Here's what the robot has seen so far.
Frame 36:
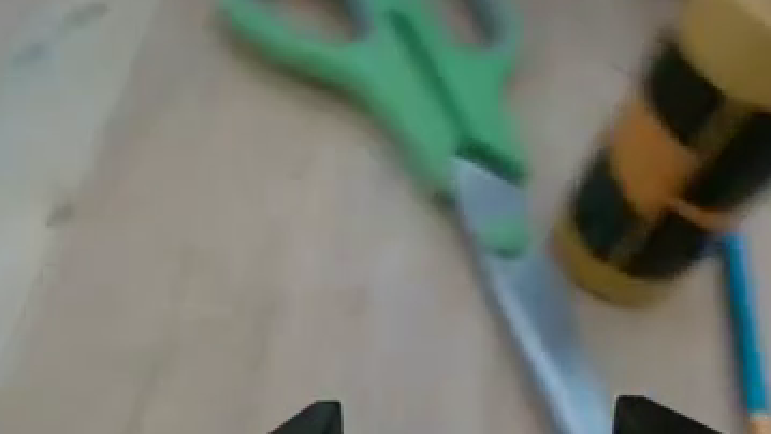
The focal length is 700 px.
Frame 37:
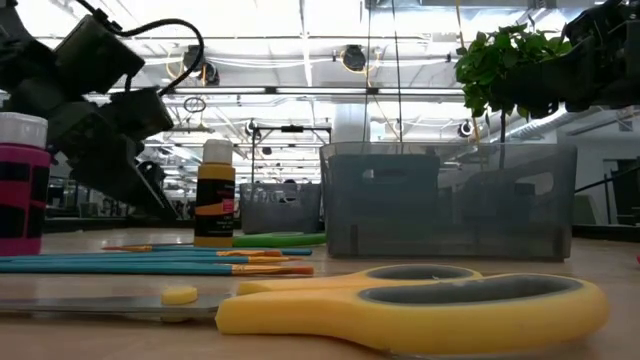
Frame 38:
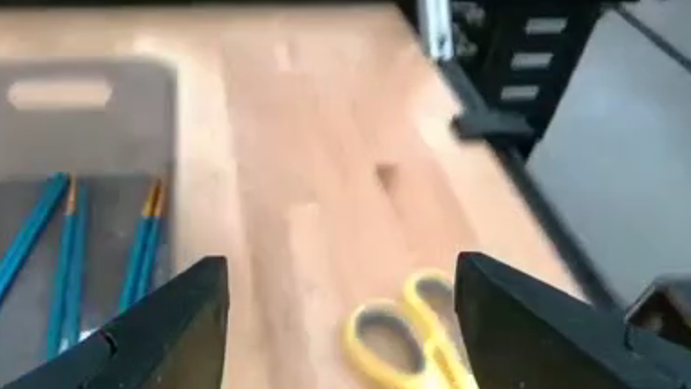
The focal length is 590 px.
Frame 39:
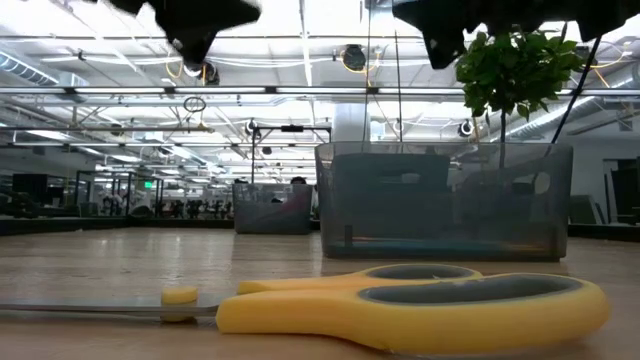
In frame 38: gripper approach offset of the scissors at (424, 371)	5.2 inches
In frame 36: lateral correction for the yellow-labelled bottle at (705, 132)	Right
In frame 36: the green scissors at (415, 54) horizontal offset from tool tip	0.4 inches left
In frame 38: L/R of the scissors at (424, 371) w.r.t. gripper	Right
